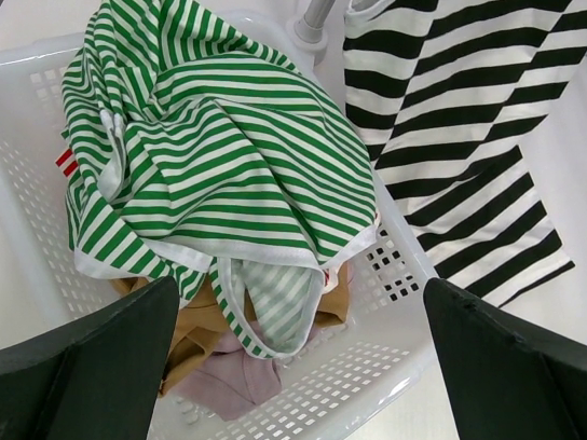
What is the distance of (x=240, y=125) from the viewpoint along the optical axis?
0.909ft

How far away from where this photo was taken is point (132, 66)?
11.50 inches

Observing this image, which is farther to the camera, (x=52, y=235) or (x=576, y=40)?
(x=576, y=40)

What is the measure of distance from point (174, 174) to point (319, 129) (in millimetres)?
107

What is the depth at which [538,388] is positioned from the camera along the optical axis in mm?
75

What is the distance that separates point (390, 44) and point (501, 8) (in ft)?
0.422

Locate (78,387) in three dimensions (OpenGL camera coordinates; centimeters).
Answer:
(-4.3, -3.3, -8.4)

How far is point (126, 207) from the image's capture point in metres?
0.254

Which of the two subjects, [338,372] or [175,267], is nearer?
[175,267]

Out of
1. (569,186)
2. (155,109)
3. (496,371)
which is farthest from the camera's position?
(569,186)

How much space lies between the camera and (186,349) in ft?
1.031

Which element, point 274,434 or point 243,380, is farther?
point 243,380

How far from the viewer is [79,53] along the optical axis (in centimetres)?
31.3

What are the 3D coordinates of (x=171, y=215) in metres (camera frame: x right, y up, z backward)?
(-0.074, 0.003, -0.258)

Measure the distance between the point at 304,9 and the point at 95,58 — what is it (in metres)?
0.342

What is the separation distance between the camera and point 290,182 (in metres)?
0.277

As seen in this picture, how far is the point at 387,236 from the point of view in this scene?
35.5 cm

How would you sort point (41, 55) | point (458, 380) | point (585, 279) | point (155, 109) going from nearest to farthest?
point (458, 380) < point (155, 109) < point (41, 55) < point (585, 279)

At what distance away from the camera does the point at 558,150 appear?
60.5cm

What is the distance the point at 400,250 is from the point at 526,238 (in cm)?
23.7

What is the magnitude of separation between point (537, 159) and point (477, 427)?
58.6 cm

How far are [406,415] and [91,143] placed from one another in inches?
14.11

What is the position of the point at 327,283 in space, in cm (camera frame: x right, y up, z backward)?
(2.7, -5.0, -33.2)
